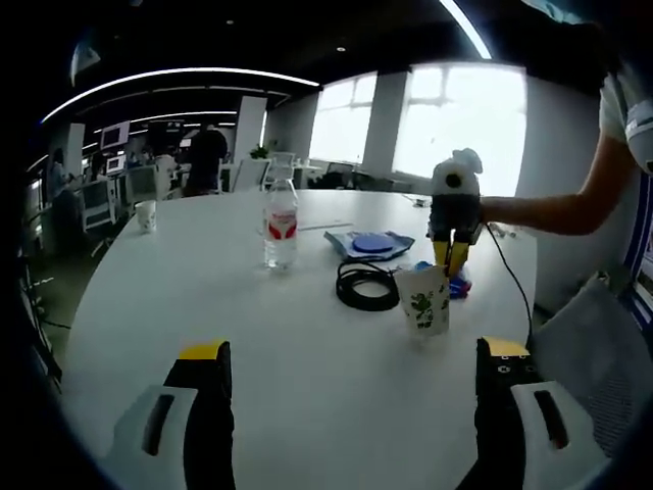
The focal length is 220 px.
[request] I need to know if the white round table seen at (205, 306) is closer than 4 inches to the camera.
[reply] No.
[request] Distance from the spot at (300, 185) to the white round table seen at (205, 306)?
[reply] 129.8 inches.
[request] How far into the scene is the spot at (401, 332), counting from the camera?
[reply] 10.6 inches.
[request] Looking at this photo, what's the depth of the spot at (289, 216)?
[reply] 12.8 inches.
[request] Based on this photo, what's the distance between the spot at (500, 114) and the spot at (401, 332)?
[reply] 107.0 inches.
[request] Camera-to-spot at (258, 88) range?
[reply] 150.0 inches.
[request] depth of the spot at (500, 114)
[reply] 63.8 inches.
